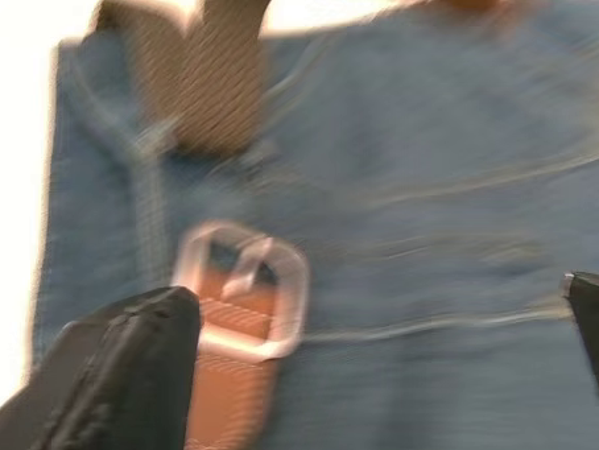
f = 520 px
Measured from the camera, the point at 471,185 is 253 millimeters away.
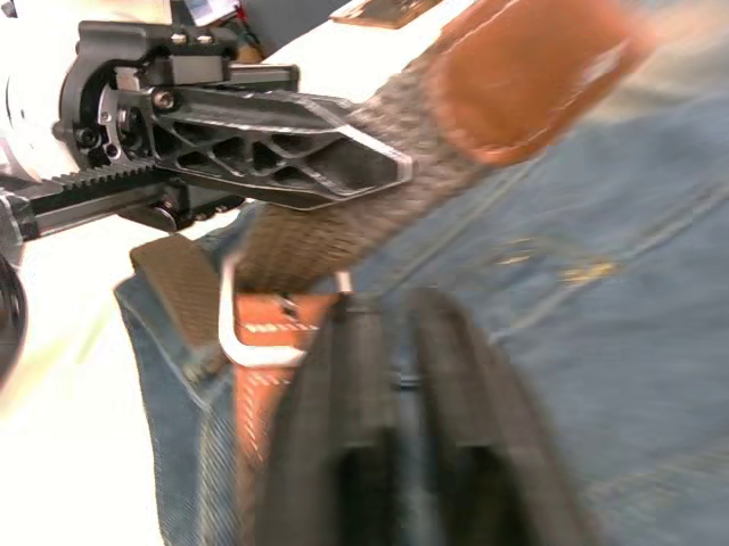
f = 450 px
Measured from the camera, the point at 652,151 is 220 millimeters away.
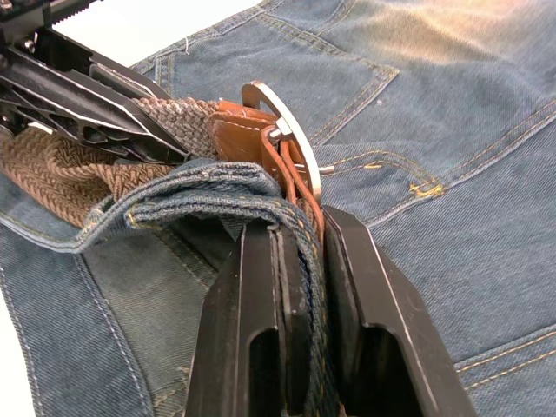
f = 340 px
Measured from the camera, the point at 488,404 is 121 millimeters away.
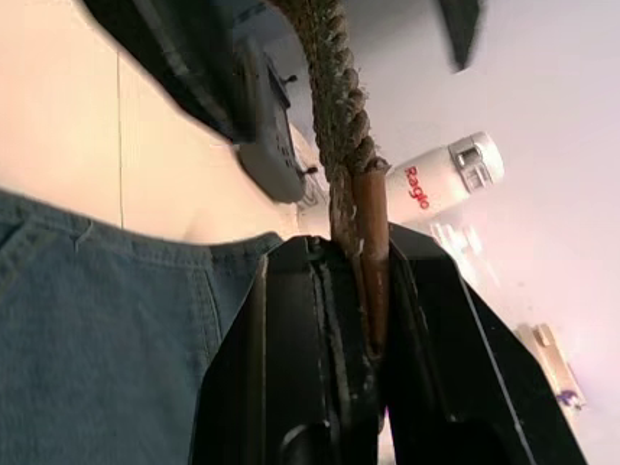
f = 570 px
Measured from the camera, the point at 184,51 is 109 millimeters away.
